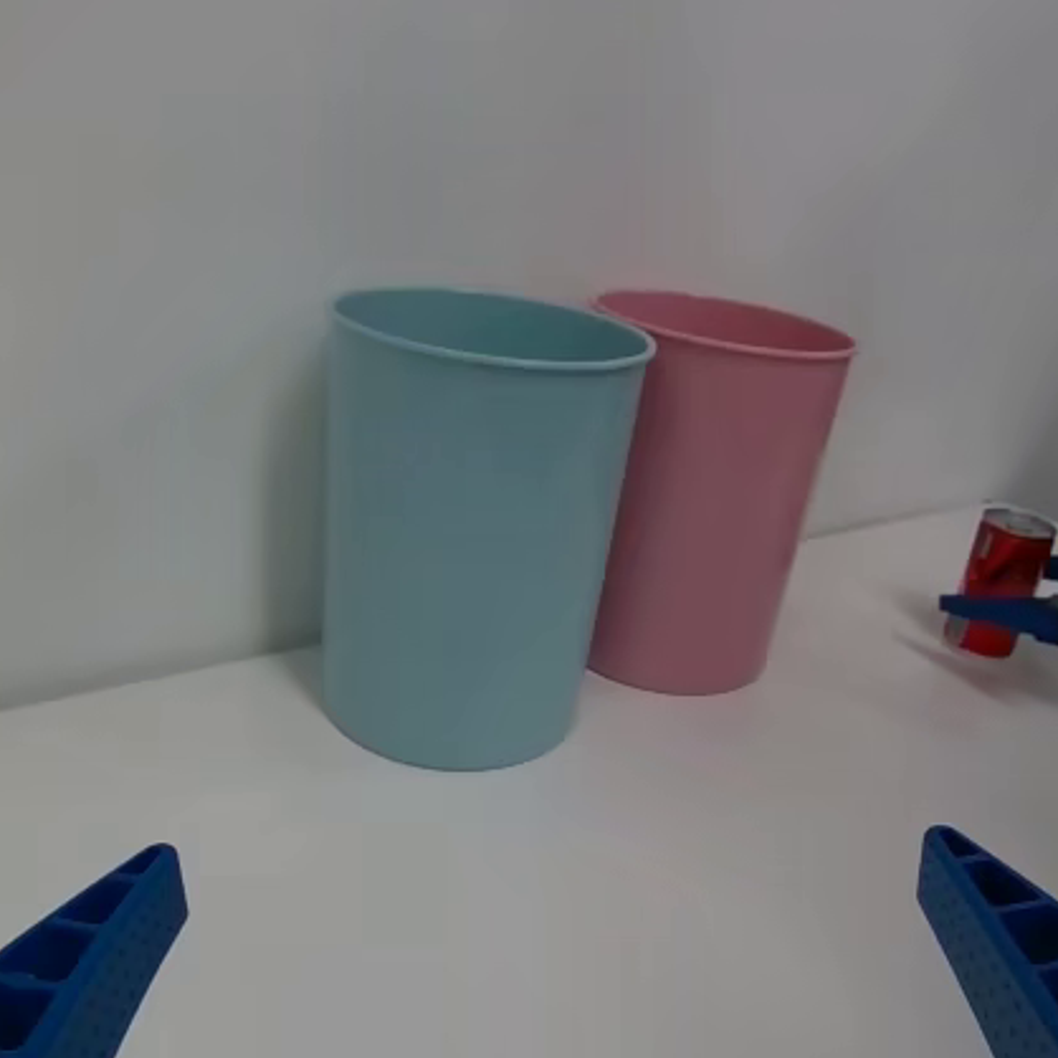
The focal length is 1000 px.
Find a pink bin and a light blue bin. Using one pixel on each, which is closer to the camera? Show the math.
Pink bin: pixel (717, 492), depth ≈ 56.6 cm
Light blue bin: pixel (477, 530), depth ≈ 46.1 cm
Compare the depths: 46.1 < 56.6
Answer: light blue bin
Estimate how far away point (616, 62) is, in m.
0.582
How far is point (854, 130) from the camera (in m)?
0.723
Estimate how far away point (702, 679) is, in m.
0.623
